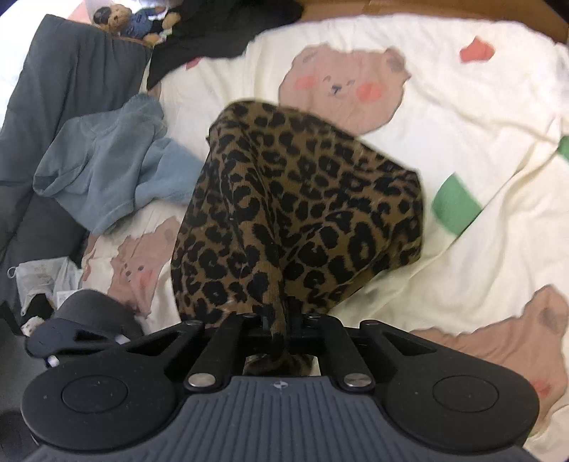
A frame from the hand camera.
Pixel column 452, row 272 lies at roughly 24.2 centimeters from the camera.
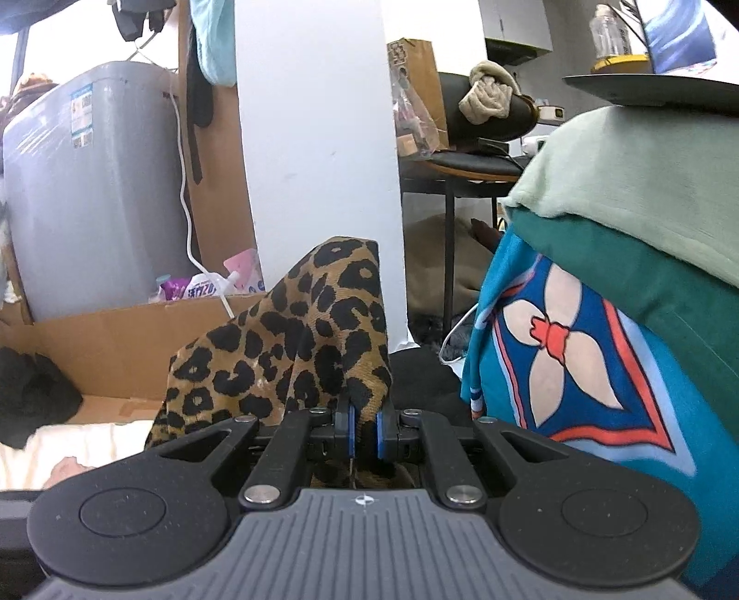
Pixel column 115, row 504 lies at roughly 4.2 centimeters from the camera.
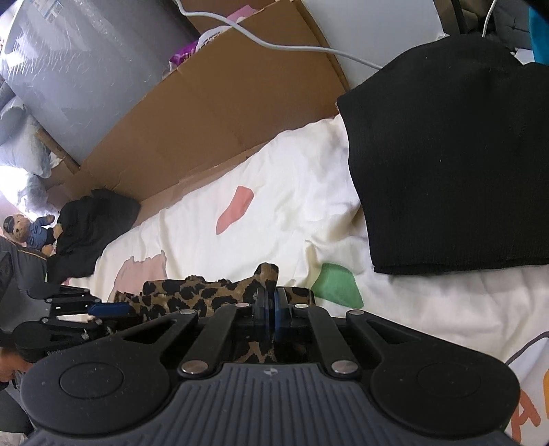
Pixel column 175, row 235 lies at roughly 40.4 centimeters from the camera.
